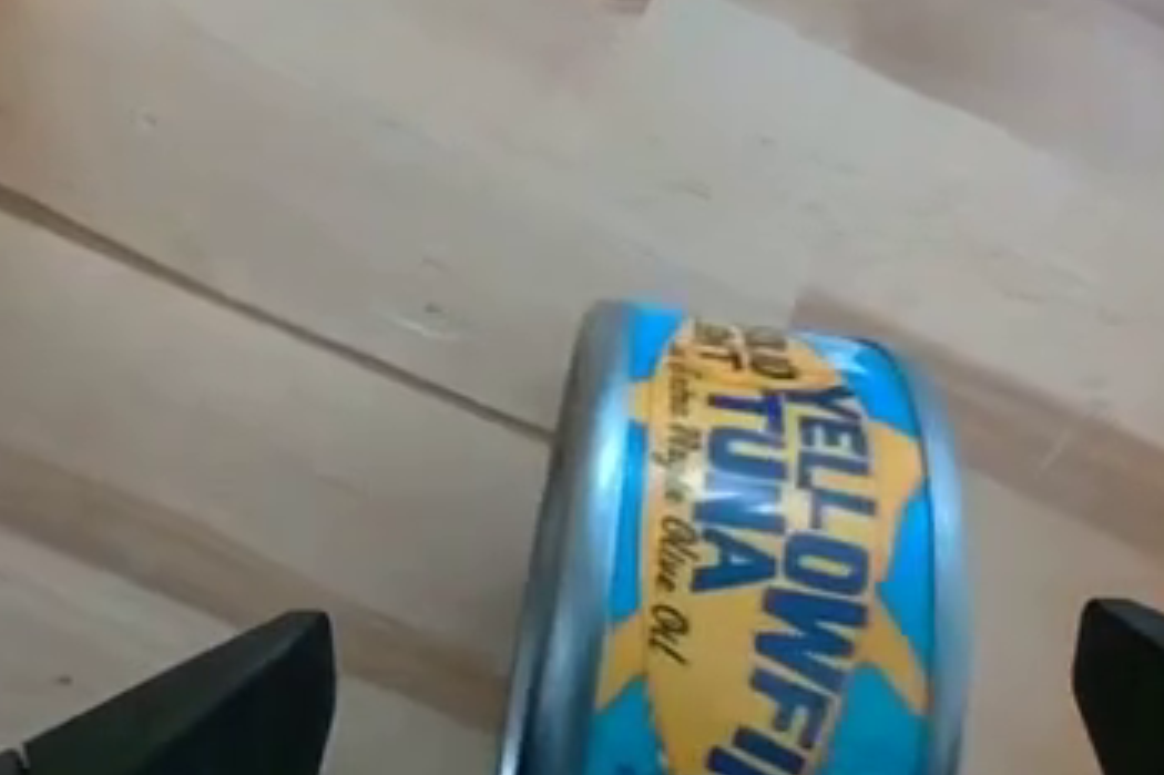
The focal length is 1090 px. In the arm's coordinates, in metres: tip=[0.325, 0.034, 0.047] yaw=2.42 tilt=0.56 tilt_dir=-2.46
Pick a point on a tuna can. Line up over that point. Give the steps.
Tuna can: pixel (716, 690)
Where the gripper would land: (734, 662)
Offset right in the picture ≈ -0.007 m
Offset up in the picture ≈ -0.003 m
Picture right, in the arm's axes = (cos(yaw), sin(yaw)) = (cos(2.42), sin(2.42)) = (-0.751, 0.661)
Picture up, in the arm's axes = (-sin(yaw), cos(yaw)) = (-0.661, -0.751)
Move = offset right × picture right + offset up × picture up = -0.007 × (-0.751, 0.661) + (-0.003) × (-0.661, -0.751) = (0.007, -0.002) m
Goal = tip + move = (0.325, 0.034) + (0.007, -0.002) = (0.332, 0.032) m
Distance to move = √(0.007² + (-0.002)²) = 0.007 m
Lined up before the move (within 0.02 m)? 0.007 < 0.02, so yes
